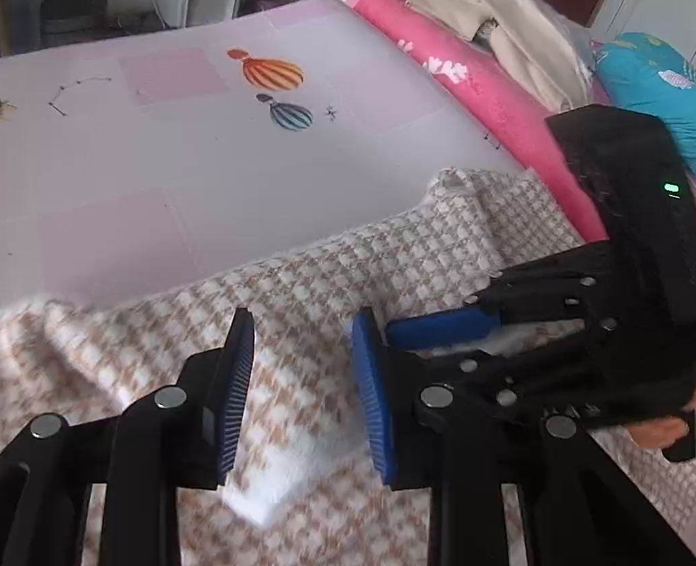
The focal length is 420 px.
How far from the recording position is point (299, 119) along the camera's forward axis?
0.352 meters

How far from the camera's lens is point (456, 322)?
0.201m

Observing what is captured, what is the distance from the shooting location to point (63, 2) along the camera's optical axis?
33.56 inches

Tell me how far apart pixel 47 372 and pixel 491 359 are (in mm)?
190

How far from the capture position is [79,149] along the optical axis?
25.5 cm

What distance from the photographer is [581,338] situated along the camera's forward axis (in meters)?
0.141

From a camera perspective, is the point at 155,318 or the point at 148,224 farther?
the point at 148,224

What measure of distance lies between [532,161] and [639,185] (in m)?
0.329

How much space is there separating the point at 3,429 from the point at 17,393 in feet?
0.064

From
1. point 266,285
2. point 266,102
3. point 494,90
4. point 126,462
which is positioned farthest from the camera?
point 494,90

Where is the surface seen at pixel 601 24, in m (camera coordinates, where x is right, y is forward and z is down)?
(1.659, 1.883, -1.508)

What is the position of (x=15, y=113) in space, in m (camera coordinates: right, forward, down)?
(-0.280, 0.248, -0.133)

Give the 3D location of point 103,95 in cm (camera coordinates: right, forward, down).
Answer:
(-21.5, 29.5, -16.1)

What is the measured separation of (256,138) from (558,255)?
0.245 metres

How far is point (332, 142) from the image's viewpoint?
0.344 meters

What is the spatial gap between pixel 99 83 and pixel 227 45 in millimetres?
155

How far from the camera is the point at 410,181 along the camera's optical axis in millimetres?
337

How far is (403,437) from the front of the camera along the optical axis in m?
0.079

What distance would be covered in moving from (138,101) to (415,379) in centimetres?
33.7

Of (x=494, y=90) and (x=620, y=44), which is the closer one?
(x=494, y=90)

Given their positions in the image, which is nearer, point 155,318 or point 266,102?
point 155,318

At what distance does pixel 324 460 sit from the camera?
145 millimetres

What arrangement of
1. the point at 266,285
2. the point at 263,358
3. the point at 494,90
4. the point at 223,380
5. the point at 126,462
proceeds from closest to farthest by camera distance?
the point at 126,462 → the point at 223,380 → the point at 263,358 → the point at 266,285 → the point at 494,90
